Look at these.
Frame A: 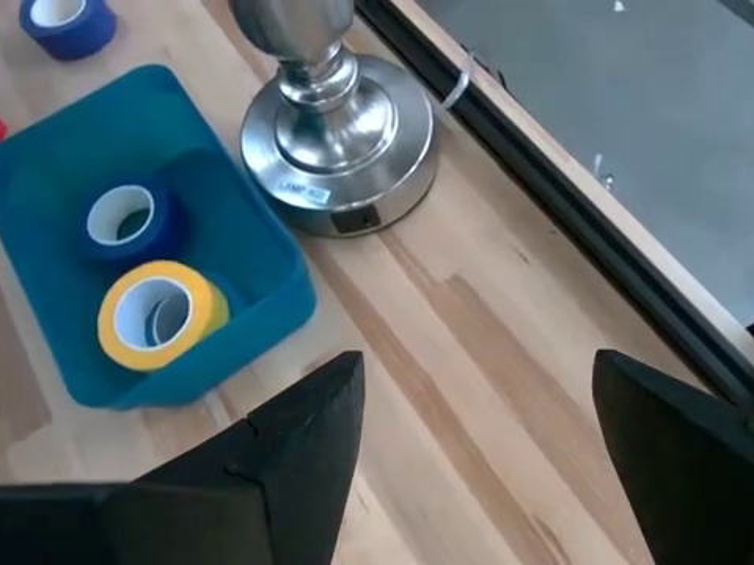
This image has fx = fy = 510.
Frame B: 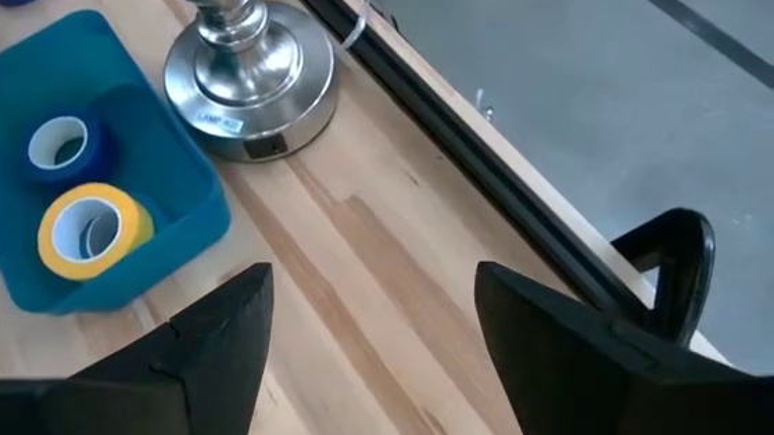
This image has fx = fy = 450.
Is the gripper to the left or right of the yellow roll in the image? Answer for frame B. right
